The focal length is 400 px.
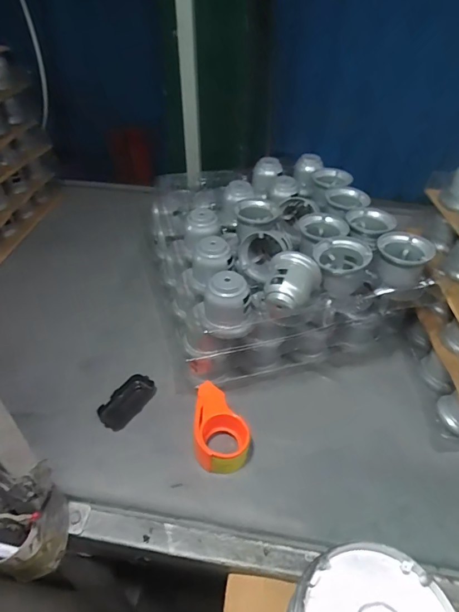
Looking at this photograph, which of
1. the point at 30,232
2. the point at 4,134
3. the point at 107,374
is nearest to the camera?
the point at 107,374

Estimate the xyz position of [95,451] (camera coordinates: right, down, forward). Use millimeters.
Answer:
(-227, 247, 685)

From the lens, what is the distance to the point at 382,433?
2.325ft

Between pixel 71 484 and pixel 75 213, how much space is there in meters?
0.897

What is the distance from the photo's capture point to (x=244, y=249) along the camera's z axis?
75.5 cm

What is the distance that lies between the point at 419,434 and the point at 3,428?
639 mm

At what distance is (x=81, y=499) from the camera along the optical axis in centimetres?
62.3

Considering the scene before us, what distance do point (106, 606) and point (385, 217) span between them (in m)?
1.203

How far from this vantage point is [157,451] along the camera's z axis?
0.691 metres

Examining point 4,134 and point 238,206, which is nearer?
point 238,206

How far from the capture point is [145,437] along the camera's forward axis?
70.9cm

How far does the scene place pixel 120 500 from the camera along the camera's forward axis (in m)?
0.626

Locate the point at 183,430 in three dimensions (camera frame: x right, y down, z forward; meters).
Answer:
(-0.081, 0.219, 0.714)

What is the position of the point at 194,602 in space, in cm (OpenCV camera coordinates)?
(-9.7, 81.0, 110.6)

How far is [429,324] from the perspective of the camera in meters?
0.783

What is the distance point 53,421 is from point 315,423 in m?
0.465

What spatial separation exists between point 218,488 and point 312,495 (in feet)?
0.485

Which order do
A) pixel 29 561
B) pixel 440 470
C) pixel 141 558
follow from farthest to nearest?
pixel 440 470, pixel 141 558, pixel 29 561

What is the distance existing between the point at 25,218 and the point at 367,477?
3.644 feet

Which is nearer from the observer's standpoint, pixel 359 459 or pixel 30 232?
pixel 359 459

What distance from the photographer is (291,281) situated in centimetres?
66.9

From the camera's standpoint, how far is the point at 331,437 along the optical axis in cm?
70.7

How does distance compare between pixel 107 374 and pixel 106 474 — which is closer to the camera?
pixel 106 474
